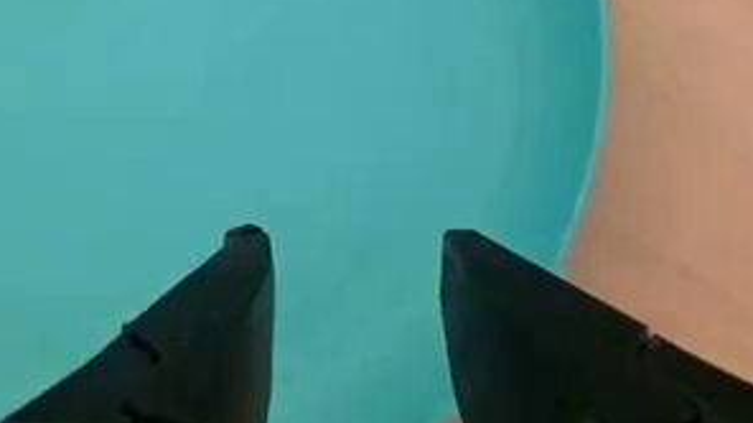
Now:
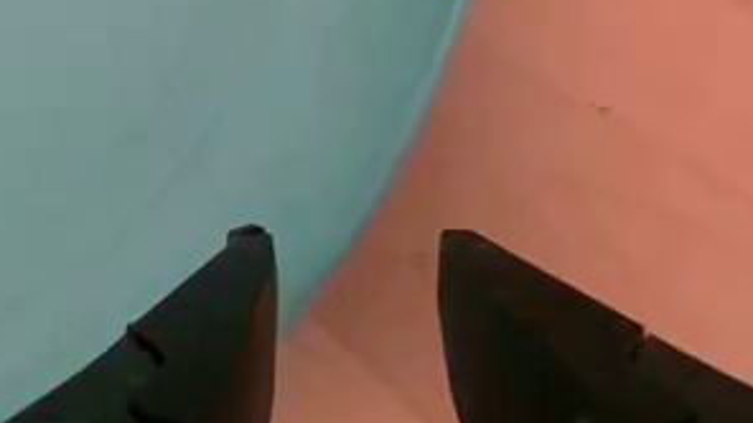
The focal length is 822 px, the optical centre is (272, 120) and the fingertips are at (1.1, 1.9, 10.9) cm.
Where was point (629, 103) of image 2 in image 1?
[705, 264]
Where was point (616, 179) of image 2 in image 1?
[696, 318]
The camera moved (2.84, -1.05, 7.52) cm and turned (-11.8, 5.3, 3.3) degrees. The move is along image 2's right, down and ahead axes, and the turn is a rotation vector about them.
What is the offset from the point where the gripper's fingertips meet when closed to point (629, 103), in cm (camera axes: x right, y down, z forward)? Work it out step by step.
In image 1: (705, 264)
Lens distortion: small
Without the rotation = (705, 264) rotated by (11.8, -5.3, -3.3) degrees = (610, 69)
Disparity in y = 69 - 103 = -34 px
Pixels from centre = 69 - 120 = -51 px
Depth = (focal length * move down - pixels from centre * move ahead) / disparity = (822 * (-1.05) - (-51) * 7.52) / (-34) = (-863.1 - (-383.52)) / (-34) = -479.58 / (-34) = 14.1 cm
Right of the camera = (x - centre x) * depth / focal length = (629 - 272) * 14.1 / 822 = 6.1 cm
Down from the camera = (y - centre y) * depth / focal length = (103 - 120) * 14.1 / 822 = -0.3 cm
From the fingertips = (right, down, depth) - fingertips = (6.1, -0.3, 14.1) - (1.1, 1.9, 10.9) = (5.0, -2.2, 3.2) cm
If I closed now, would that point be between the fingertips? no
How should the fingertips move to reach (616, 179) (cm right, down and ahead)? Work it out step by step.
In image 1: (696, 318)
Lens distortion: small
Without the rotation = (696, 318) rotated by (11.8, -5.3, -3.3) degrees = (600, 120)
Disparity in y = 120 - 179 = -59 px
Pixels from centre = 120 - 120 = 0 px
Depth = (focal length * move down - pixels from centre * move ahead) / disparity = (822 * (-1.05) - 0 * 7.52) / (-59) = (-863.1 - 0) / (-59) = -863.1 / (-59) = 14.6 cm
Right of the camera = (x - centre x) * depth / focal length = (616 - 272) * 14.6 / 822 = 6.1 cm
Down from the camera = (y - centre y) * depth / focal length = (179 - 120) * 14.6 / 822 = 1.0 cm
From the fingertips = (right, down, depth) - fingertips = (6.1, 1.0, 14.6) - (1.1, 1.9, 10.9) = (5.0, -0.9, 3.7) cm
If I closed now, would that point be between the fingertips? no
